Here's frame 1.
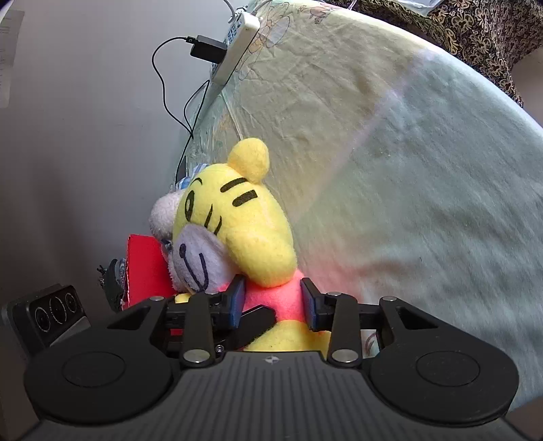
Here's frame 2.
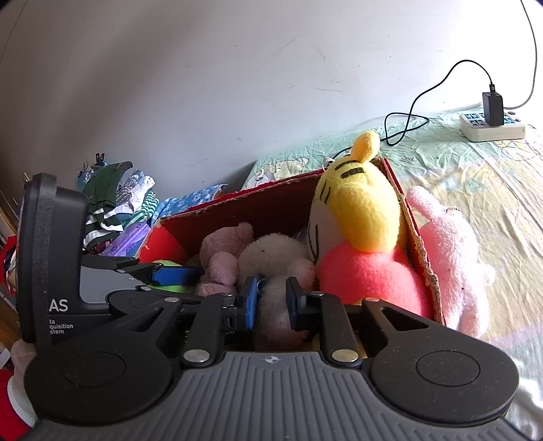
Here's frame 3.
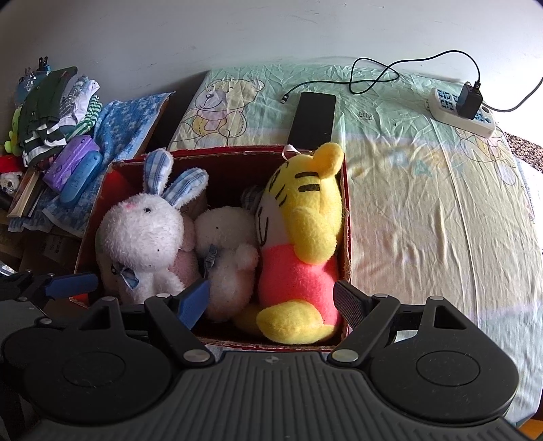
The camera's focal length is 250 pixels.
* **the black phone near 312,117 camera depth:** 438 mm.
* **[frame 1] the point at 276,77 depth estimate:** 304 mm.
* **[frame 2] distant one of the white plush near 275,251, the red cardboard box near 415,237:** The white plush.
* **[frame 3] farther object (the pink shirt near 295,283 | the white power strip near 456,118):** The white power strip.
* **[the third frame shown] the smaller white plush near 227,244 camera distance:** 236 mm.
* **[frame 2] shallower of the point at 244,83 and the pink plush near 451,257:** The pink plush near 451,257.
